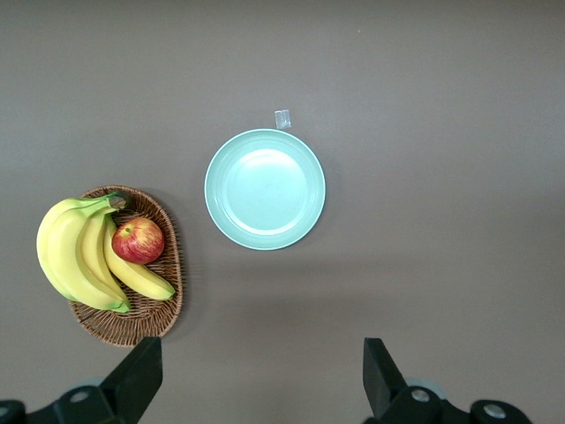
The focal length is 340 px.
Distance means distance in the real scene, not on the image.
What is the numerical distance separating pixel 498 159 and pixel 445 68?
171mm

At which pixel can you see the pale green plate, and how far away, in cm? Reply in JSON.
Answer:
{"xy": [265, 189], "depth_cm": 57.4}

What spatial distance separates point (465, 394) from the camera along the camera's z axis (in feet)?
1.948

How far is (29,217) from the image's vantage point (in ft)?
1.998

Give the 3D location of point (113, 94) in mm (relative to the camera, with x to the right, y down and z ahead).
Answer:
(-293, -208, 579)

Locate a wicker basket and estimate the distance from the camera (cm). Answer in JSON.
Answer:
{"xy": [146, 320], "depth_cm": 60.7}

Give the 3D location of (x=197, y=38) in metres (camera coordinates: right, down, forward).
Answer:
(-0.145, -0.293, 0.562)

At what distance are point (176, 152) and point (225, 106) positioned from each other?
11.5 centimetres

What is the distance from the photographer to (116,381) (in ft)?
0.376

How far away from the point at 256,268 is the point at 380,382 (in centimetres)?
48.1

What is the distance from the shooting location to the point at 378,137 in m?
0.562

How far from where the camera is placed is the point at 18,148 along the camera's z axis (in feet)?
1.961

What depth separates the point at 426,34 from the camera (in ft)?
1.778

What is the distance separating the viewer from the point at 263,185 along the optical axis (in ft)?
1.883

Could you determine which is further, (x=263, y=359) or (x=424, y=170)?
(x=263, y=359)

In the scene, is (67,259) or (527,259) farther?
(527,259)

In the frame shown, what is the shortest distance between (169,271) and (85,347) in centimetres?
22.6

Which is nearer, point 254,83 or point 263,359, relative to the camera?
point 254,83

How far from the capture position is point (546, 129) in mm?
545
